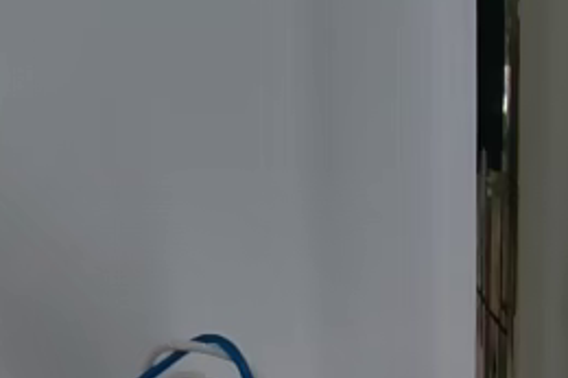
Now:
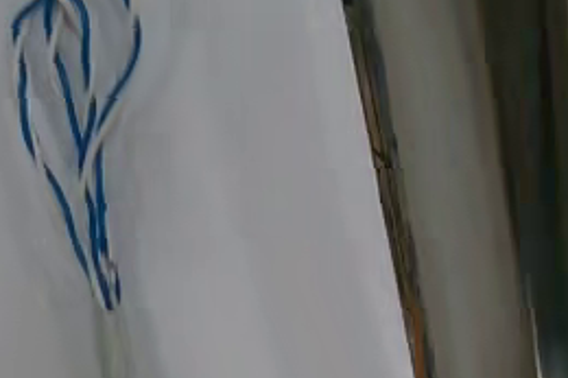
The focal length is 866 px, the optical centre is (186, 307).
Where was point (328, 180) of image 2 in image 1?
out of view
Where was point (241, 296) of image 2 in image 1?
out of view
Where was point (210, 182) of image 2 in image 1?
out of view
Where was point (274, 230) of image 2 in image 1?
out of view
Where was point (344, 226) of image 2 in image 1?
out of view
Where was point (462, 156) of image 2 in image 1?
out of view
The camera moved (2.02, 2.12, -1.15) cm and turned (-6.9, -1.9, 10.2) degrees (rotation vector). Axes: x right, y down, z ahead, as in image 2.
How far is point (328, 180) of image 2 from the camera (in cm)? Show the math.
In image 1: out of view, so can't triangulate
Depth ≈ 15.0 cm
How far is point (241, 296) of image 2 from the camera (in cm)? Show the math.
In image 1: out of view, so can't triangulate
Depth ≈ 15.7 cm
